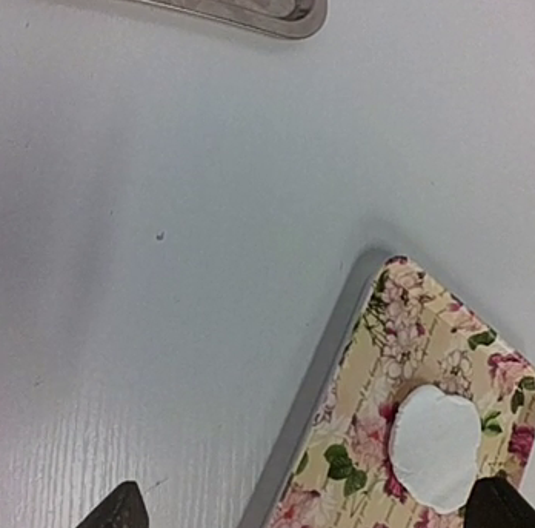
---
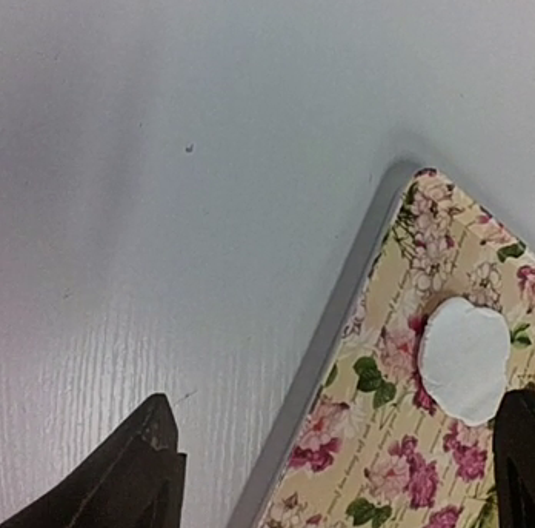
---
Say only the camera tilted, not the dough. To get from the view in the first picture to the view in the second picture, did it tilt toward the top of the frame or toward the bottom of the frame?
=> Toward the bottom of the frame
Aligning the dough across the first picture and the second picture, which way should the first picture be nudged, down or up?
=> Up
